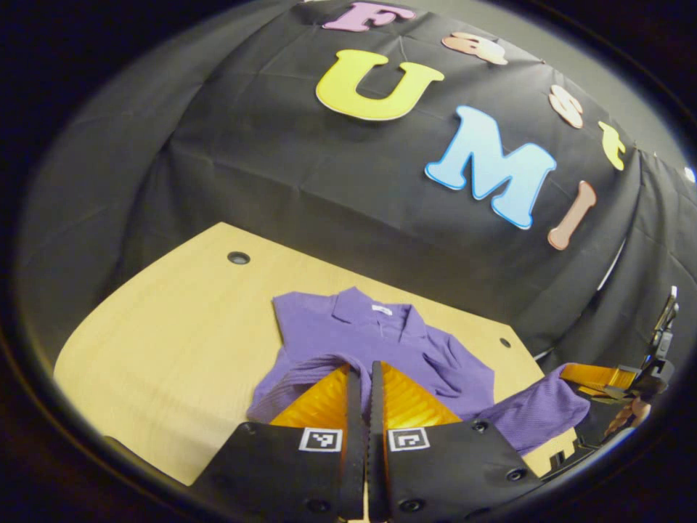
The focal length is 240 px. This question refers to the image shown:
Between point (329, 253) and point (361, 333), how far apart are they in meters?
0.346

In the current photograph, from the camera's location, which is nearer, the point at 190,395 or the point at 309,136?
the point at 190,395

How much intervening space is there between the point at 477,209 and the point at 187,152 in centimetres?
102.3

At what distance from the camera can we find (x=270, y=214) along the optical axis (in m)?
0.698

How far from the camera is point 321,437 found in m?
0.059

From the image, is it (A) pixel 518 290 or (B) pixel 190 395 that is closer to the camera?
(B) pixel 190 395

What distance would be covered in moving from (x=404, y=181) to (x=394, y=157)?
8.6cm

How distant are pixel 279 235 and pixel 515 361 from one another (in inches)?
35.12

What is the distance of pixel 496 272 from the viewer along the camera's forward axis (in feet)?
2.214

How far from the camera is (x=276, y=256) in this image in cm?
62.3

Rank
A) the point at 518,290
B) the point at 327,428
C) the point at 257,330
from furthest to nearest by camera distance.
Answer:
the point at 518,290 > the point at 257,330 > the point at 327,428

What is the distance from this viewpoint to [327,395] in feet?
0.319

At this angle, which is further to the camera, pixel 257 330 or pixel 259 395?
pixel 257 330

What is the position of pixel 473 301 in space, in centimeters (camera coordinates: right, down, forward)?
(45.2, 16.2, 74.3)

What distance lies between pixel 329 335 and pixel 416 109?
0.696 meters

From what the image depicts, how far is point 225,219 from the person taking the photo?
73.1cm

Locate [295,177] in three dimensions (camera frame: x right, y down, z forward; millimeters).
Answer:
(-159, -283, 639)

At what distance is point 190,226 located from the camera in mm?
768

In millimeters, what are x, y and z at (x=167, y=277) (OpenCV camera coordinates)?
(-369, 34, 365)

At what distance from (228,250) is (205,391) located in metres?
0.414

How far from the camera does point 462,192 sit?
0.571 m

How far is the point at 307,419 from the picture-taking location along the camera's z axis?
0.076 metres

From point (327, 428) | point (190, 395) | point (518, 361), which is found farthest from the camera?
point (518, 361)
